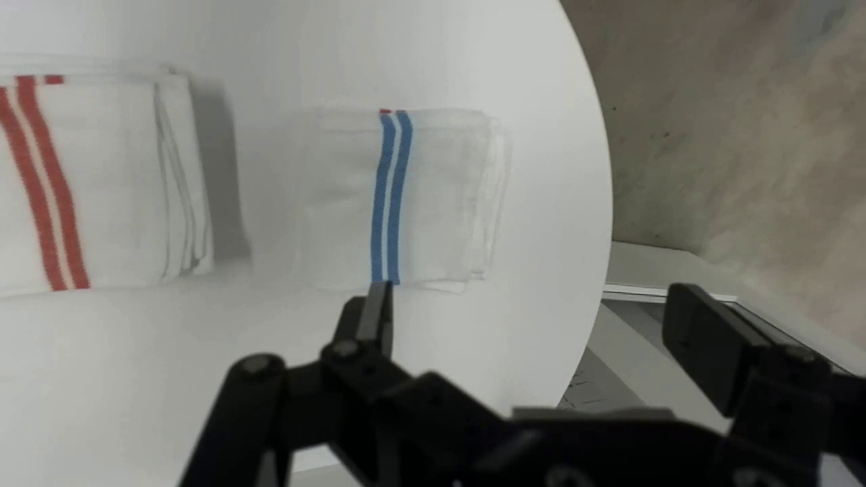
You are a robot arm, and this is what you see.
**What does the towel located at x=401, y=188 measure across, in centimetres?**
about 17.5 cm

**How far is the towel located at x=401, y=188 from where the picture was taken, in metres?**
about 0.395 m

